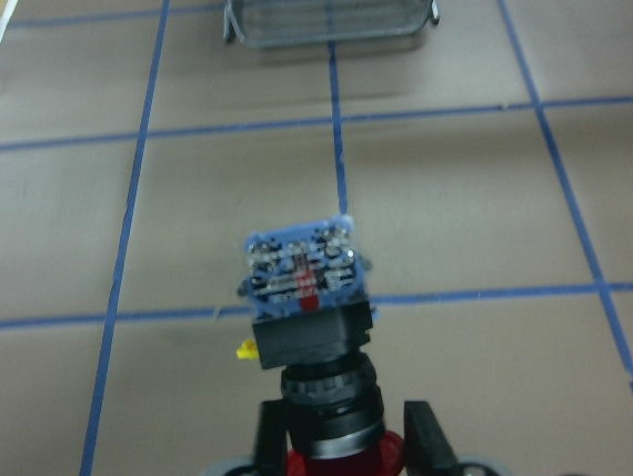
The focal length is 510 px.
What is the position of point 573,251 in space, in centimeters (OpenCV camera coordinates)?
(25.9, 1.4, 52.2)

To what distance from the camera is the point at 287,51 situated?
69.2cm

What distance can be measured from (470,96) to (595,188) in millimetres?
181

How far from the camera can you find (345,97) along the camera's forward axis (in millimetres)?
646

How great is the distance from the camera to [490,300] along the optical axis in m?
0.500

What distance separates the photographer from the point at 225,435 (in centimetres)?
45.3

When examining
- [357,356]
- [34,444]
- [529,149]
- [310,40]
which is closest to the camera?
[357,356]

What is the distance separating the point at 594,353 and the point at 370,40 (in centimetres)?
47.1

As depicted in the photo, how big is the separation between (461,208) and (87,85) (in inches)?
20.26

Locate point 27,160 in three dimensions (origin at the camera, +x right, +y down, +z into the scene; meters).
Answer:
(-0.361, -0.096, 0.634)

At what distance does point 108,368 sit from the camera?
49.2 cm

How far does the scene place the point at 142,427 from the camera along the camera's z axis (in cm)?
46.2

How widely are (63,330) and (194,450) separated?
18.9 centimetres

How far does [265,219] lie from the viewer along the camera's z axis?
1.846 feet

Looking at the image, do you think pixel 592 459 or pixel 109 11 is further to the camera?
pixel 109 11

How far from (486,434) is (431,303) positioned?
0.126 meters

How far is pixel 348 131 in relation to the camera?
2.026ft

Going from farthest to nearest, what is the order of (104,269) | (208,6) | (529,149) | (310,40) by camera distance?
(208,6) > (310,40) > (529,149) > (104,269)

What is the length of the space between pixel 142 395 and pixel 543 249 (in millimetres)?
419

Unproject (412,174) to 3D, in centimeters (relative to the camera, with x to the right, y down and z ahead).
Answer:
(10.8, -7.2, 58.1)

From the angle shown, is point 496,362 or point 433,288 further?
point 433,288

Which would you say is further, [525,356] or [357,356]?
[525,356]

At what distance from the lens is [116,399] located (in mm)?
476
